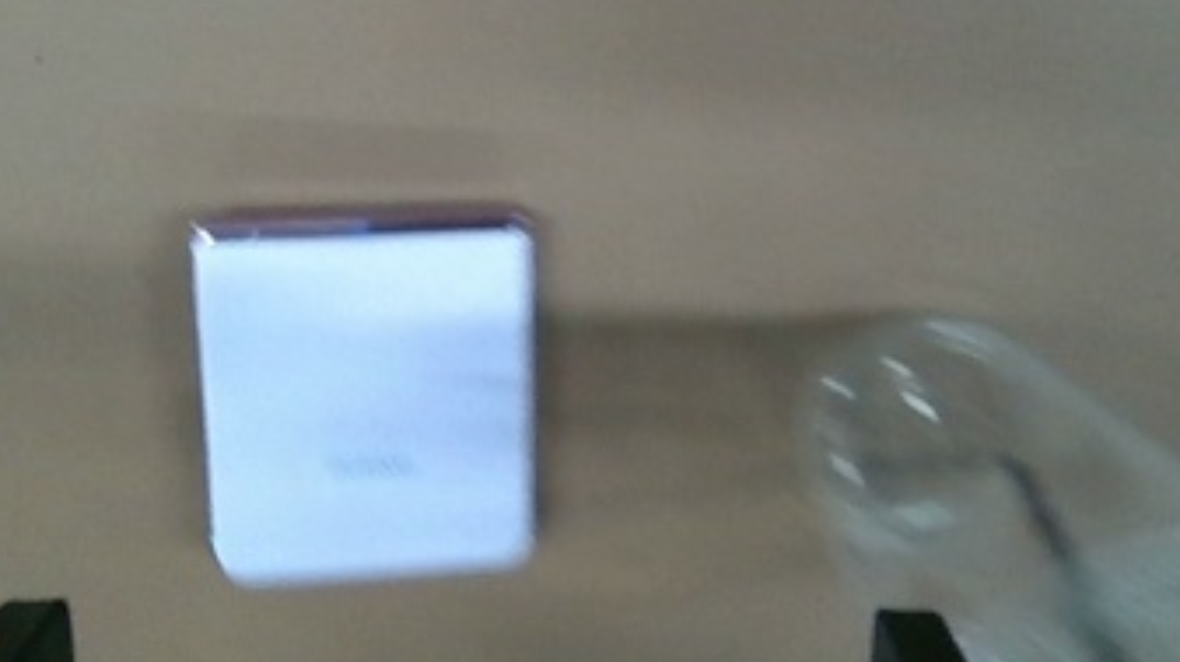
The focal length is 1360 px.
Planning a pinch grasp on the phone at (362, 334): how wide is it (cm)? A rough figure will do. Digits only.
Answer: 8
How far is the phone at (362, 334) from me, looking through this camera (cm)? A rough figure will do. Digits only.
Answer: 32
